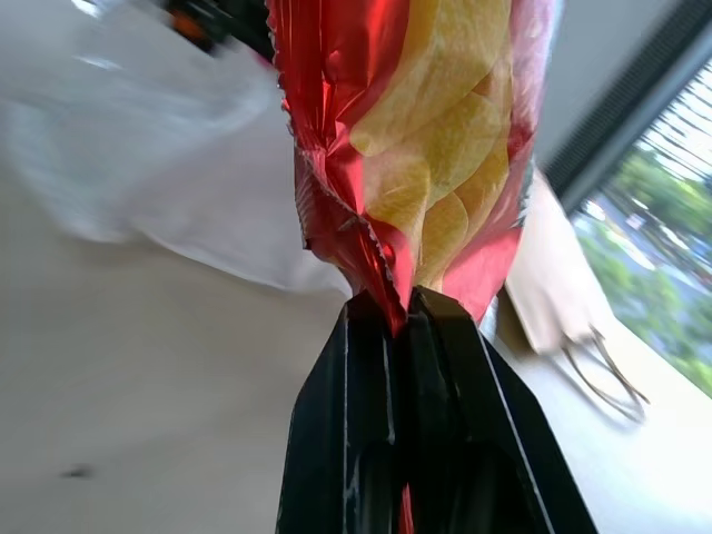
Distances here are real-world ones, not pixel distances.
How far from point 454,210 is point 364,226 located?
0.04 meters

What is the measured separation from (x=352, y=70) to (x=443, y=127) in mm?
29

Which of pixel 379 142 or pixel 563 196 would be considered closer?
pixel 379 142

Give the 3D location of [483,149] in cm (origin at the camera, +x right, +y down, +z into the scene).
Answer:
(3.4, -3.0, 11.3)

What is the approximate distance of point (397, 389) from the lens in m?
0.07

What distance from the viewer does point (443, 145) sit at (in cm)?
10.2

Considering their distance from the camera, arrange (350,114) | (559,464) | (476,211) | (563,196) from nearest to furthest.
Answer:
(559,464) → (350,114) → (476,211) → (563,196)

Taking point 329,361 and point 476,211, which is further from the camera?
point 476,211

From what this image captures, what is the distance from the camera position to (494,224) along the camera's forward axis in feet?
0.45

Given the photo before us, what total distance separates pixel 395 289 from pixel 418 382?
0.02m

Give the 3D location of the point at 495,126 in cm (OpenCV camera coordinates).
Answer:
(3.7, -3.6, 11.3)

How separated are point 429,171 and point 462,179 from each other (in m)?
0.01

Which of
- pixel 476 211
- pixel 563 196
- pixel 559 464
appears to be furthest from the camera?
pixel 563 196

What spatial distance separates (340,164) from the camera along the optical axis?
0.08 metres

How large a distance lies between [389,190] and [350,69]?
24mm

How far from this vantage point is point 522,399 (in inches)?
2.51

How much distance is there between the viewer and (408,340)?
2.77 inches

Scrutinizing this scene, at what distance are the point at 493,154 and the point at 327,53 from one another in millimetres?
56

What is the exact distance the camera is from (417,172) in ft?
0.32

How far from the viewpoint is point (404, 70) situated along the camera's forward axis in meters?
0.09

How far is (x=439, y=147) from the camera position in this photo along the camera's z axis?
0.334 feet

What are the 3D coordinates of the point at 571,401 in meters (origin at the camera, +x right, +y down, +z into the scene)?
(0.172, 0.105, 0.340)

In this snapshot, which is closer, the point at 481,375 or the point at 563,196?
the point at 481,375
